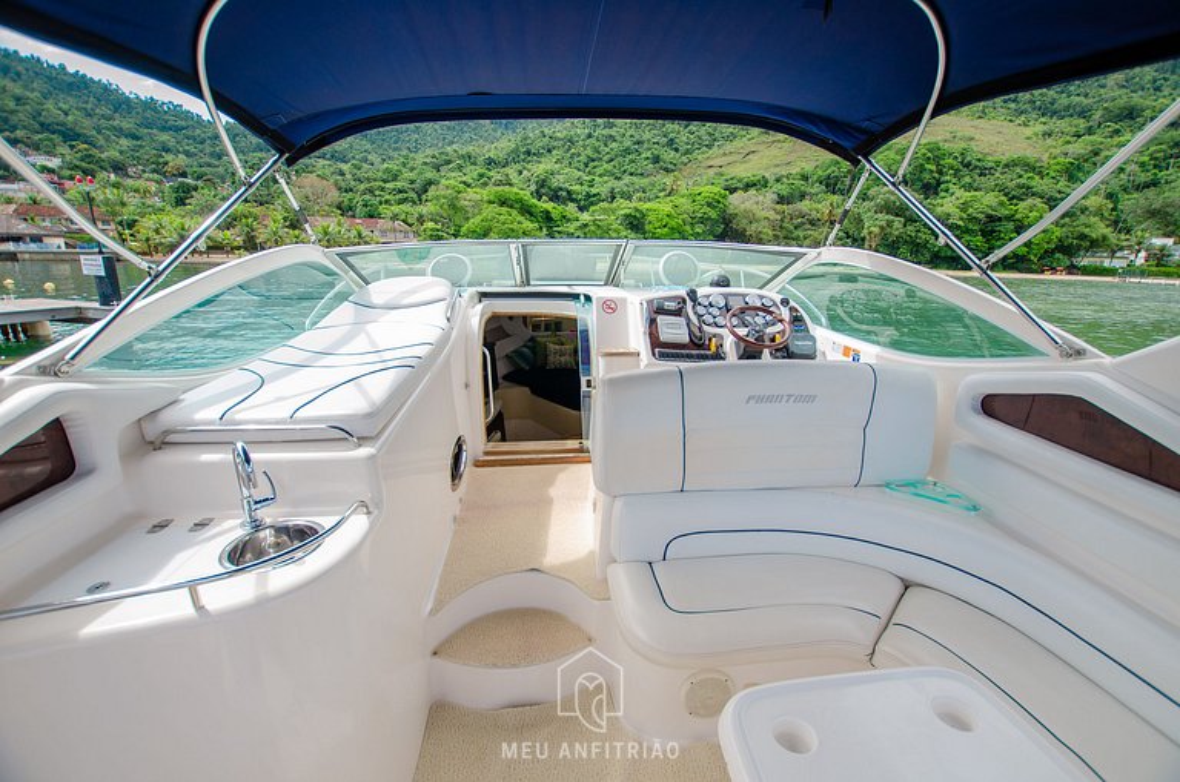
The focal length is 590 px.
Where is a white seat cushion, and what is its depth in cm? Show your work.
Position in the image: (761, 426)
Opposite edges: (592, 435), (933, 420)
Size in the image = sqrt((933 - 592)^2 + (435 - 420)^2) = 341 px
Physical size ≈ 120.5 cm
Distance from the camera = focal length * physical size / size in the image = 590 * 120.5 / 341 = 208.5 cm
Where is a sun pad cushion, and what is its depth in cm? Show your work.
Position in the image: (328, 367)
Opposite edges: (149, 438), (444, 318)
Size in the image = sqrt((444 - 149)^2 + (438 - 318)^2) = 318 px
Physical size ≈ 103.1 cm
Distance from the camera = focal length * physical size / size in the image = 590 * 103.1 / 318 = 191.3 cm
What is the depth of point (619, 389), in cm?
199.4
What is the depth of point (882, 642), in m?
1.801
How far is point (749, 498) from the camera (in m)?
2.097
